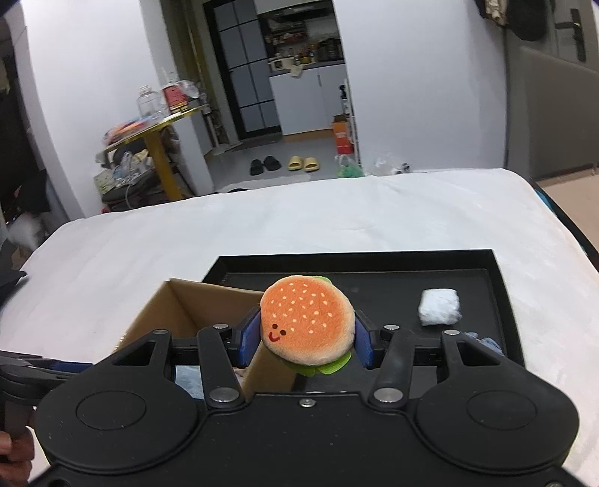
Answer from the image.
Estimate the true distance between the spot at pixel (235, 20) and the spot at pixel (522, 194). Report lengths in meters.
3.24
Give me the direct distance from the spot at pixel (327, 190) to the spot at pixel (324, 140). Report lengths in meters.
1.98
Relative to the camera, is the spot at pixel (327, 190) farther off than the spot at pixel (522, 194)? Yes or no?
yes
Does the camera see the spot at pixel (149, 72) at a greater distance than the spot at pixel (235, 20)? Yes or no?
no
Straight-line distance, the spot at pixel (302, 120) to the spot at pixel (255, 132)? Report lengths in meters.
0.86
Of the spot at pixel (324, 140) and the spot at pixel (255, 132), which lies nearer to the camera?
spot at pixel (324, 140)
